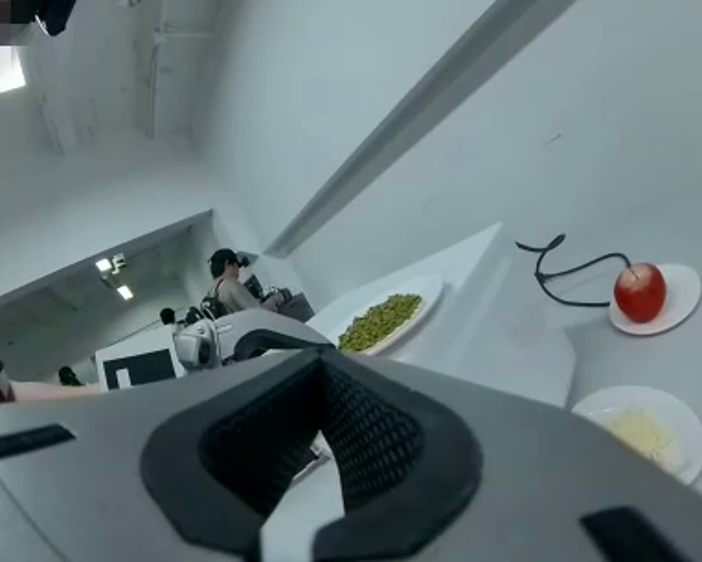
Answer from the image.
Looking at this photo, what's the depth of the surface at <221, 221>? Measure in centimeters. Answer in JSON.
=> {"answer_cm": 249.3}
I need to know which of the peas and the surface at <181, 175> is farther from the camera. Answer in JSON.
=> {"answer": "surface at <181, 175>"}
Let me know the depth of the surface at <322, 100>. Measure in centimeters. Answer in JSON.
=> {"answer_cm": 125.7}
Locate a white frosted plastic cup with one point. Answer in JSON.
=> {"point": null}
